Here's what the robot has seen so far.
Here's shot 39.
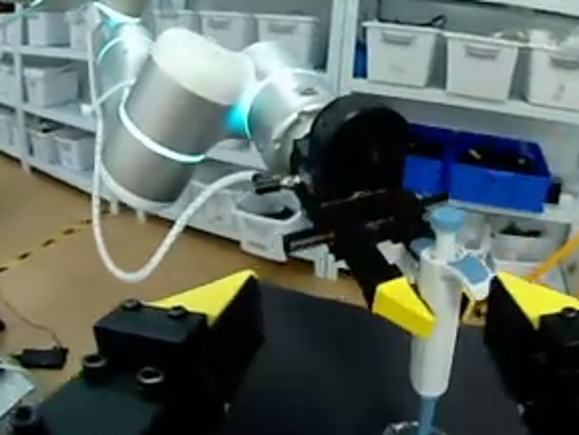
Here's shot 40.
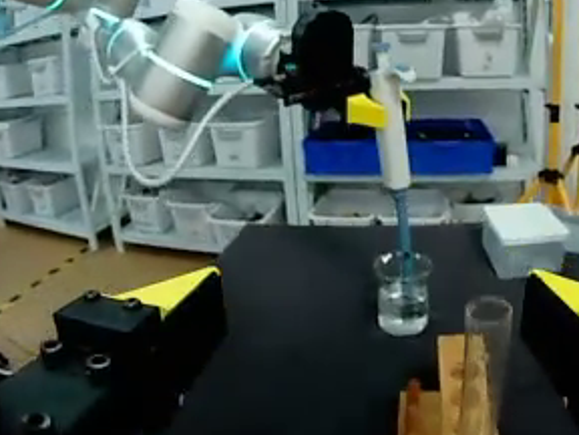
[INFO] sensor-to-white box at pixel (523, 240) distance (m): 0.51
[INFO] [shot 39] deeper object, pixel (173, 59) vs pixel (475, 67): pixel (475, 67)
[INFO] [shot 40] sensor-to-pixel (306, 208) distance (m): 2.06
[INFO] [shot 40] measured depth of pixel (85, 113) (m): 2.67
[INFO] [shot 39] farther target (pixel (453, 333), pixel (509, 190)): pixel (509, 190)
